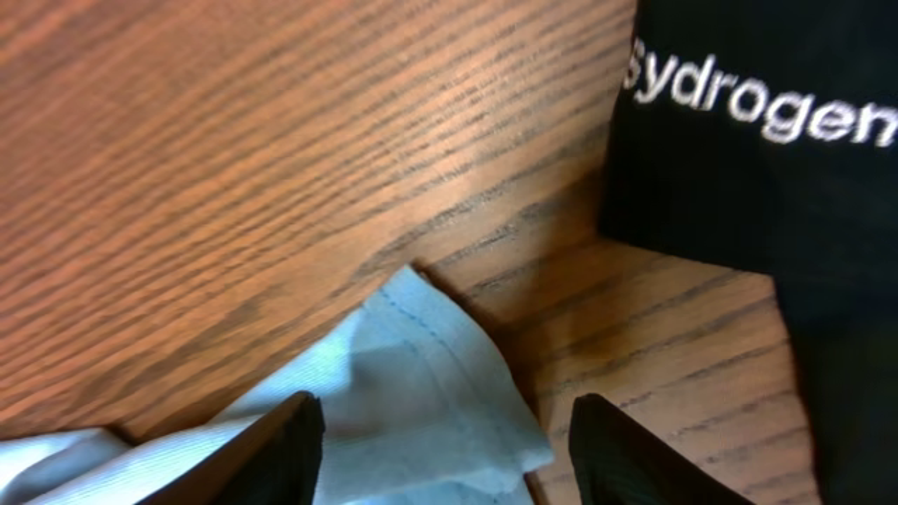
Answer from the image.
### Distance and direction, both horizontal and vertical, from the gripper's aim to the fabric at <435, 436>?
0 cm left, 1 cm down.

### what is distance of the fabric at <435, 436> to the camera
10 cm.

